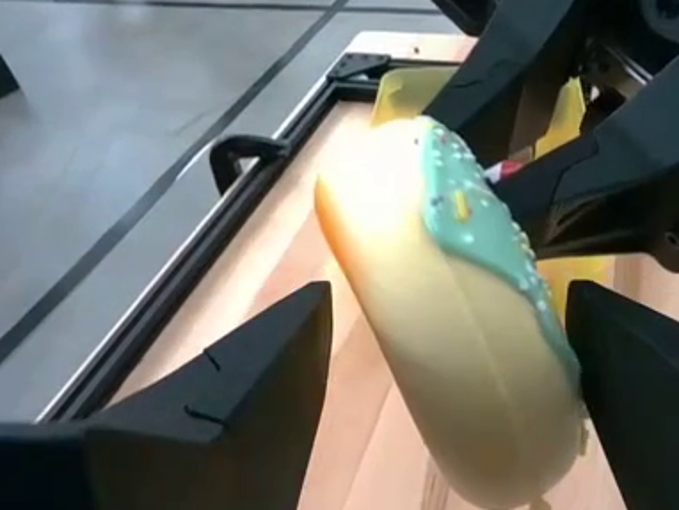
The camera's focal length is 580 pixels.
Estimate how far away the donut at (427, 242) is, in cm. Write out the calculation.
True span: about 2.5 cm
Opposite edges: (383, 350), (540, 274)
Apparent span = sqrt((540 - 383)^2 + (350 - 274)^2) = 174 px
Depth = focal length * true span / apparent span = 580 * 2.5 / 174 = 8.3 cm
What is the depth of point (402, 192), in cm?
8.4
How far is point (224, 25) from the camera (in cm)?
306.4
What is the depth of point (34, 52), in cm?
307.8
